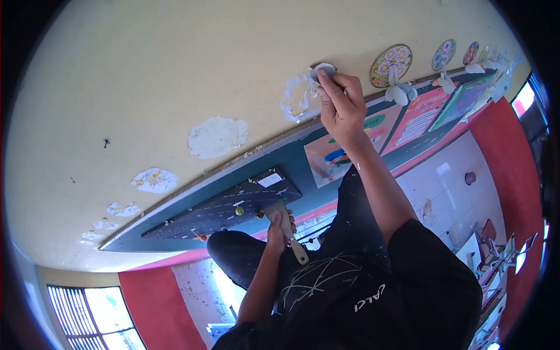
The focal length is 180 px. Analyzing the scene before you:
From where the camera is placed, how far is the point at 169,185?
1.120ft

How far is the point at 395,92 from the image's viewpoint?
0.261m

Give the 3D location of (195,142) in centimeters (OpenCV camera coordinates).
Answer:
(-14.0, -6.1, 26.8)

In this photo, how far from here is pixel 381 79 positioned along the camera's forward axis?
0.882 feet

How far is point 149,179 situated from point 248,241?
0.462 meters

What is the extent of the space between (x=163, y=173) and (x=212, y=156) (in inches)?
4.28

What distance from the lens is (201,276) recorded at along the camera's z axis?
2.631 m

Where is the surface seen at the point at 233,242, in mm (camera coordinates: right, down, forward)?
(-174, 236, 627)

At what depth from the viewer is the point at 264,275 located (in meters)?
0.440

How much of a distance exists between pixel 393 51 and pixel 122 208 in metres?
0.686

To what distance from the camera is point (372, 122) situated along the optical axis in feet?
1.312

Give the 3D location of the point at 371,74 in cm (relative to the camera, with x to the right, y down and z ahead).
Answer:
(16.5, -18.9, 25.1)

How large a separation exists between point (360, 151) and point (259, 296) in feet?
1.368

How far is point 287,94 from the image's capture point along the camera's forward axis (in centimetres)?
24.9

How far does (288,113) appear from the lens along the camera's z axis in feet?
0.957

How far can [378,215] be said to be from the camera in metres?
0.327
